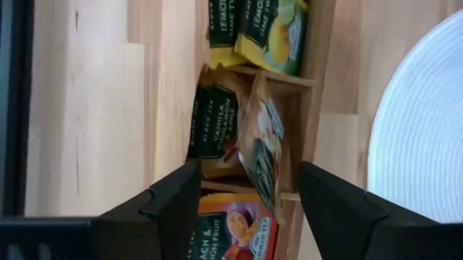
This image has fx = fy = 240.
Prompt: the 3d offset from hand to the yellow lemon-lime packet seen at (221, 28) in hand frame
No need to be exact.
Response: left by 2cm, up by 7cm, forward by 5cm

